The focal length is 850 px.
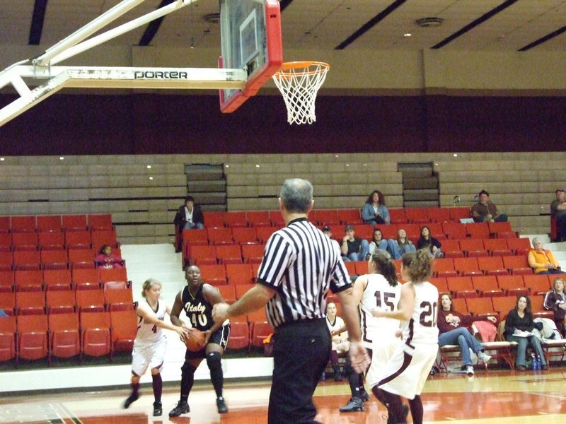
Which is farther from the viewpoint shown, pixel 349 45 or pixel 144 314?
pixel 349 45

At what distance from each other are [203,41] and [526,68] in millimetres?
8689

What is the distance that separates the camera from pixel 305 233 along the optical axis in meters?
4.31

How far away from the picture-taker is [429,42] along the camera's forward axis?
68.6 ft

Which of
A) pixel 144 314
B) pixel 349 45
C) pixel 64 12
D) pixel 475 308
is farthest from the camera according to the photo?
pixel 349 45

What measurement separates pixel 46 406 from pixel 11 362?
240cm

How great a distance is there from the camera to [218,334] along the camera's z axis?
354 inches

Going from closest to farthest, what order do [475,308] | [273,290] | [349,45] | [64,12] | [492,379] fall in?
[273,290] < [492,379] < [475,308] < [64,12] < [349,45]

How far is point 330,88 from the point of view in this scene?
21.7 m

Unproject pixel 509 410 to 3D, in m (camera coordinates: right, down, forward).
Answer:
(2.34, 2.05, 8.73)

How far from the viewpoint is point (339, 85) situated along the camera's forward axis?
71.1ft

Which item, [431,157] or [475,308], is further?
[431,157]

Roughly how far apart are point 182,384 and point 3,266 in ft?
22.1

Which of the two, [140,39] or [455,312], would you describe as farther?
[140,39]

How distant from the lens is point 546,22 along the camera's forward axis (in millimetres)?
19453

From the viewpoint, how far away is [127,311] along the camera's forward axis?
1330 cm

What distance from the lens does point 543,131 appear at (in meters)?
23.0

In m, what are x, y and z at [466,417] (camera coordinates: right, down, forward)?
(1.80, 2.02, 8.30)

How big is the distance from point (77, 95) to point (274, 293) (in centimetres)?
1729

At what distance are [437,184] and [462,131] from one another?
2.33 meters

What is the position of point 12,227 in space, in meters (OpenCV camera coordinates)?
(-5.25, 0.31, 16.39)

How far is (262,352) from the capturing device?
13.4 meters

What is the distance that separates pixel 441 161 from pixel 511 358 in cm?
812
